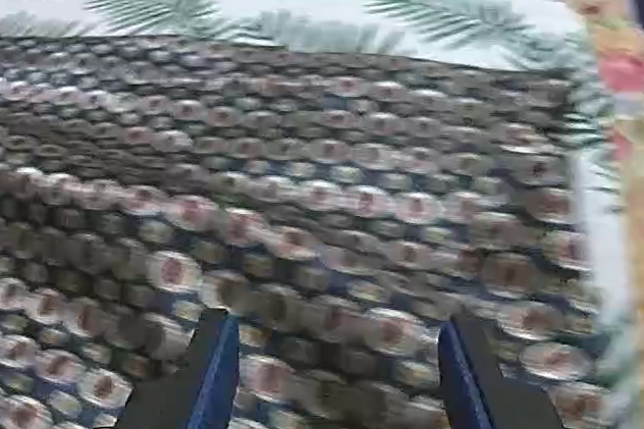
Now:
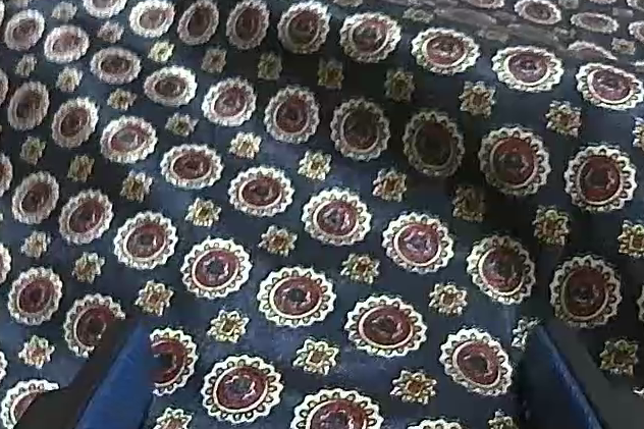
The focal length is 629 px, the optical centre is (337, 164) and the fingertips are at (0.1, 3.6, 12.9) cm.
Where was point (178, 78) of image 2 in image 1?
out of view
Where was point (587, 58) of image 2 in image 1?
[177, 185]
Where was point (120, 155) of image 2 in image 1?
out of view
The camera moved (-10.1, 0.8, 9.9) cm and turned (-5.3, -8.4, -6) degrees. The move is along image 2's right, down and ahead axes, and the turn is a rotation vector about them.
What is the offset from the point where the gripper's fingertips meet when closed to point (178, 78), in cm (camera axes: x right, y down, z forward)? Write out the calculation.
In image 1: out of view, so can't triangulate
Estimated depth ≈ 17.5 cm
Right of the camera ≈ -4.6 cm
Down from the camera ≈ -2.5 cm
From the fingertips = (right, down, depth) − fingertips = (-4.6, -2.5, 17.5) − (0.1, 3.6, 12.9) = (-4.7, -6.1, 4.6) cm
Would the fingertips close on that exact spot? no
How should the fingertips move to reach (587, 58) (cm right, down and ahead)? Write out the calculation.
In image 1: (177, 185)
Lens distortion: too large to triangulate
Estimated depth ≈ 14.3 cm
Right of the camera ≈ 6.1 cm
Down from the camera ≈ -2.6 cm
From the fingertips = (right, down, depth) − fingertips = (6.1, -2.6, 14.3) − (0.1, 3.6, 12.9) = (6.0, -6.2, 1.4) cm
Would the fingertips close on that exact spot? no
